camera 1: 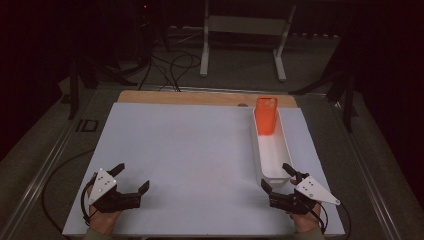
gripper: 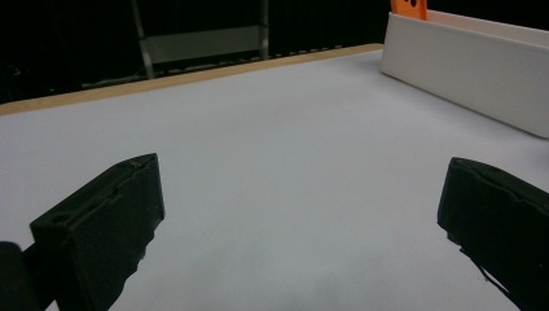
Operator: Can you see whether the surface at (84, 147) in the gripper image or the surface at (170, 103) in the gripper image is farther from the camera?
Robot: the surface at (170, 103) in the gripper image
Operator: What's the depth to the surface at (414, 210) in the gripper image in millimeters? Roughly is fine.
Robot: 231mm
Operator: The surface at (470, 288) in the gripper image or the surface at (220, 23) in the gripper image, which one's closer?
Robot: the surface at (470, 288) in the gripper image
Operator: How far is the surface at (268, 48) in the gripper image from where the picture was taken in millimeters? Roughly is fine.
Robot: 2131mm
